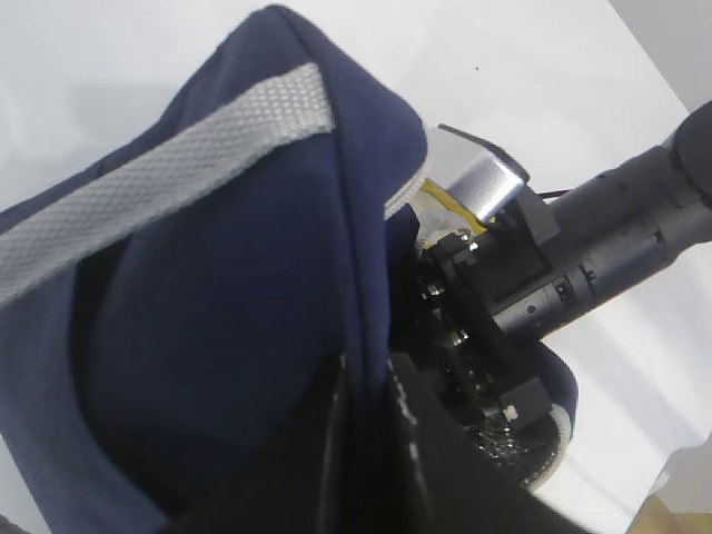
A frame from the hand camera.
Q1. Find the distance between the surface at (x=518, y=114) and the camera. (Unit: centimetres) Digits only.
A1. 57.4

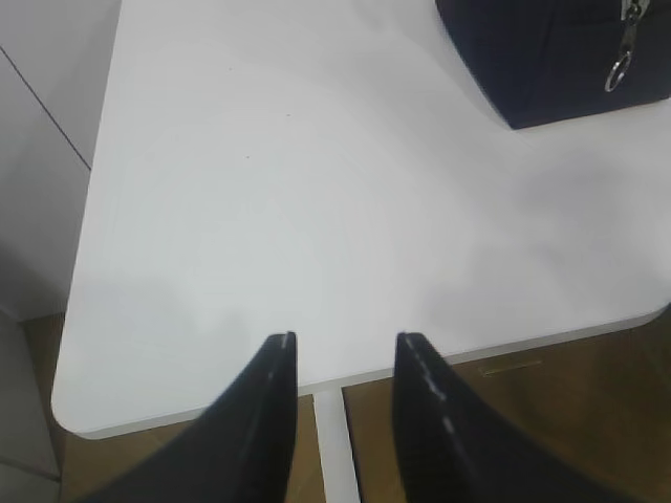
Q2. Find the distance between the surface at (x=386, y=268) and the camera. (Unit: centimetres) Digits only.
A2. 37.3

